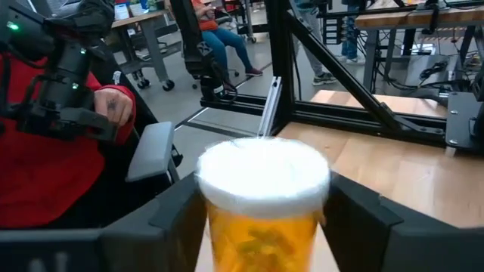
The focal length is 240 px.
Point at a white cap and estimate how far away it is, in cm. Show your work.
Location: (262, 176)
Edges: (197, 178), (329, 178)
Apparent size = 329 - 197 = 132 px
Actual size ≈ 4.7 cm
Distance from the camera = focal length · actual size / apparent size = 240 · 4.7 / 132 = 8.5 cm
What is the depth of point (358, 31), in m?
1.930
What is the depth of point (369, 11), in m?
1.659
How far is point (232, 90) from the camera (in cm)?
72.9
